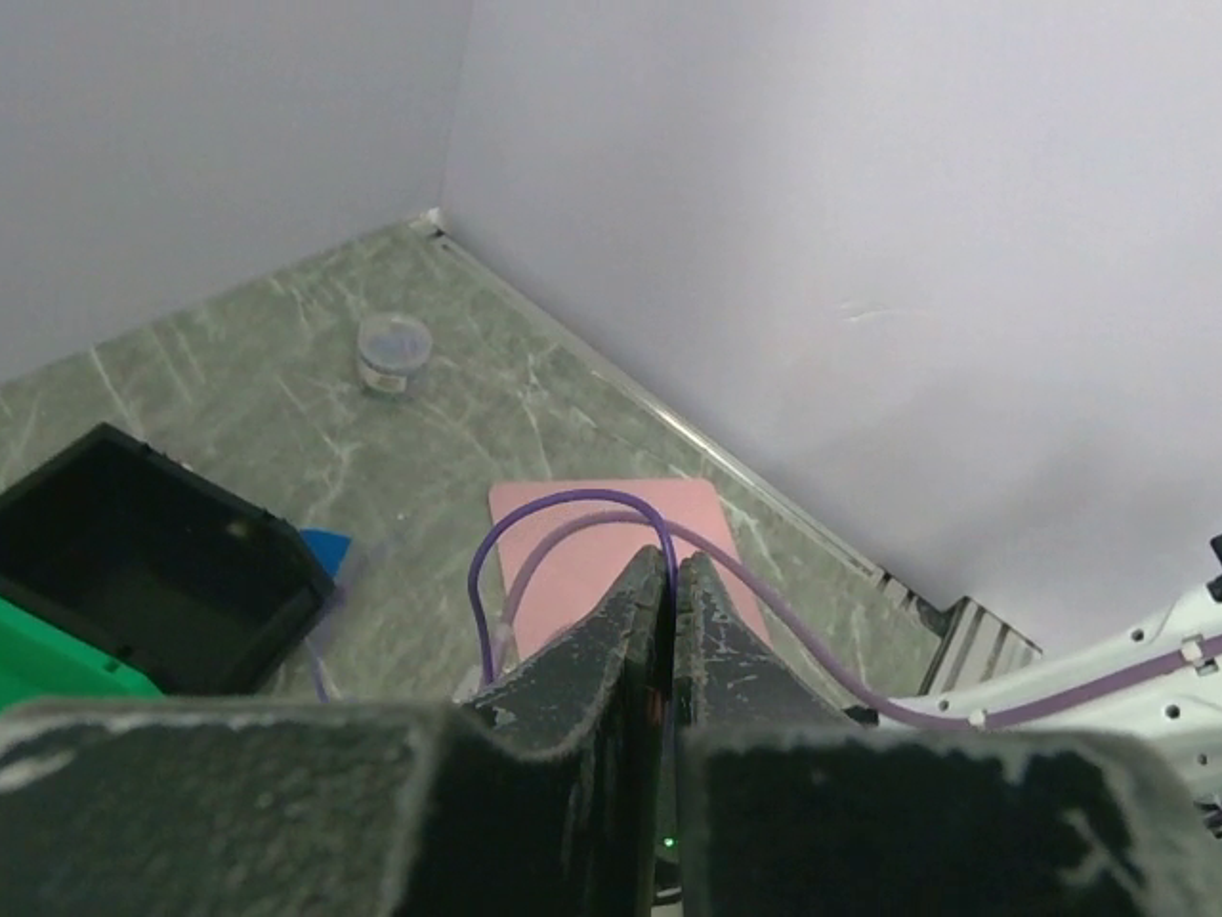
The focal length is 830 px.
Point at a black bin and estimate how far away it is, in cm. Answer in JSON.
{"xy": [119, 545], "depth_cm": 56.1}
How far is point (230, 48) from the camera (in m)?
0.584
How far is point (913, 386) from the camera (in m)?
0.741
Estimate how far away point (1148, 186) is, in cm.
56.7
